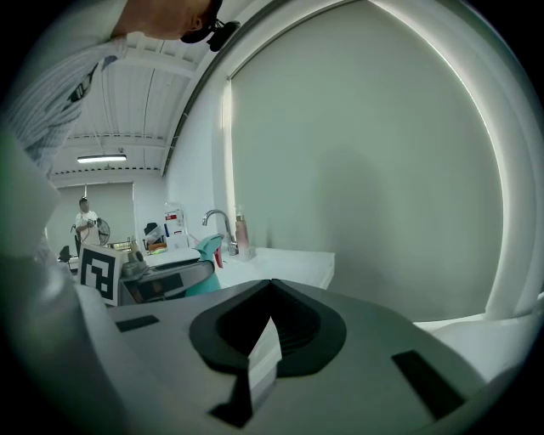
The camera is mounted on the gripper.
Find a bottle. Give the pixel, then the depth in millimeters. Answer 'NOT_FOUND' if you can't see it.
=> 204,252, 180 mm
